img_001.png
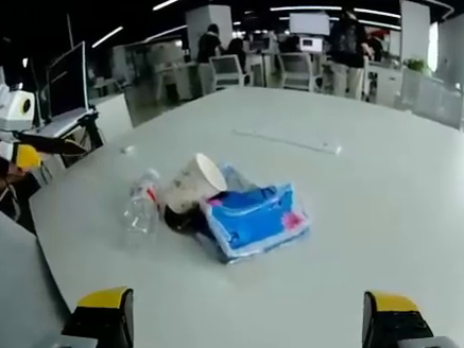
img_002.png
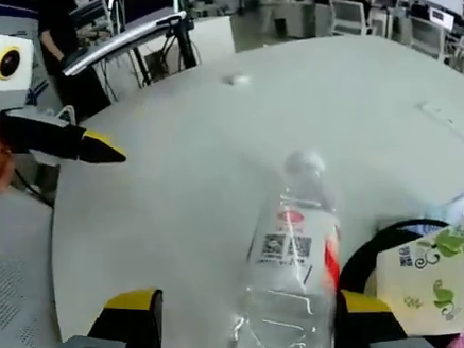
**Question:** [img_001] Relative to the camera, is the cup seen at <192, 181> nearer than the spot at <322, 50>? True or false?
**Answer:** True.

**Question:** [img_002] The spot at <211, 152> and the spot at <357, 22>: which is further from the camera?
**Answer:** spot at <357, 22>

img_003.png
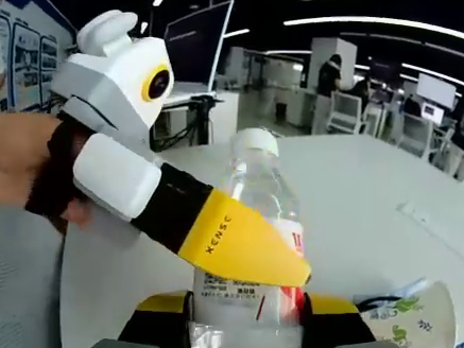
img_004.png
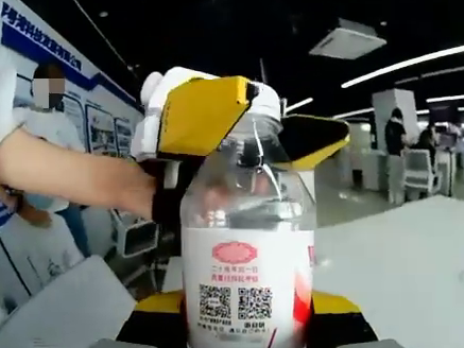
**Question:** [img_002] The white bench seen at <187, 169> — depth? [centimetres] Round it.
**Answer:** 24

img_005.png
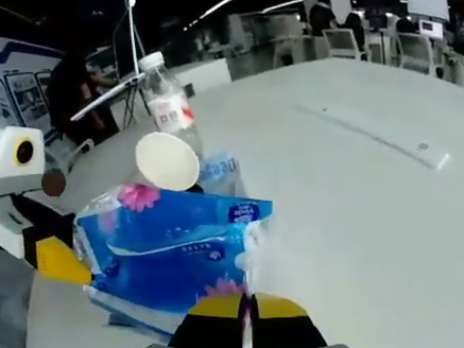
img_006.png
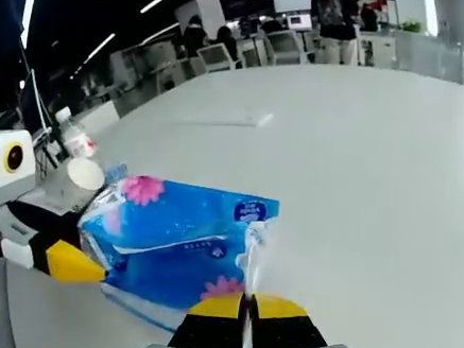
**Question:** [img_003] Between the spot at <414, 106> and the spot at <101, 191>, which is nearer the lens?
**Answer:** spot at <101, 191>

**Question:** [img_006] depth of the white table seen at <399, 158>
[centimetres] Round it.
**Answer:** 24

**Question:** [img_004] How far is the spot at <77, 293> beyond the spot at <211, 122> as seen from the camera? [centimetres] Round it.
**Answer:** 19

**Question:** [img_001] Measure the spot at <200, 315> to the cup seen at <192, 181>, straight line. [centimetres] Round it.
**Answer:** 18

